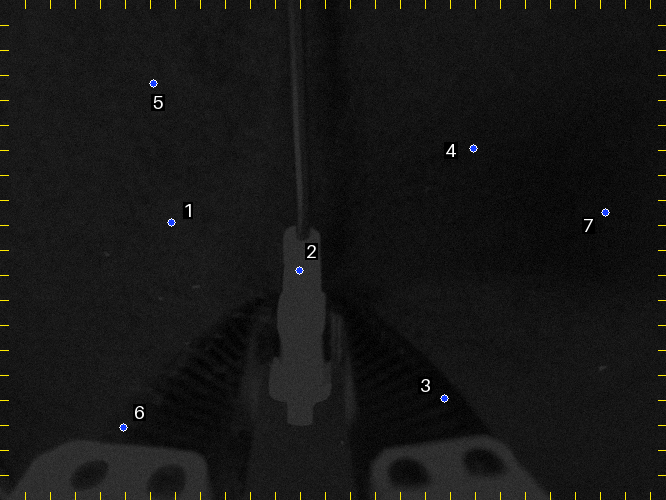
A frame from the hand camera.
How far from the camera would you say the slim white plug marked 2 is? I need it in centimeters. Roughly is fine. 11 centimeters
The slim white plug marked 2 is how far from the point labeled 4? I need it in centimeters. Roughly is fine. 5 centimeters
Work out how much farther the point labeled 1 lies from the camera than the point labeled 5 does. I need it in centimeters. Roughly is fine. 2 centimeters
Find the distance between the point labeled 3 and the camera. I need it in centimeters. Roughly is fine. 9 centimeters
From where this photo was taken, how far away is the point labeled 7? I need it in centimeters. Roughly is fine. 11 centimeters
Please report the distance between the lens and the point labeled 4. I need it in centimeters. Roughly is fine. 10 centimeters
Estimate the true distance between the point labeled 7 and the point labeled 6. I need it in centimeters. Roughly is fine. 11 centimeters
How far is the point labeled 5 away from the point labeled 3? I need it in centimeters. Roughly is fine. 9 centimeters
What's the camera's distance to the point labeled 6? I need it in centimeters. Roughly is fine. 8 centimeters
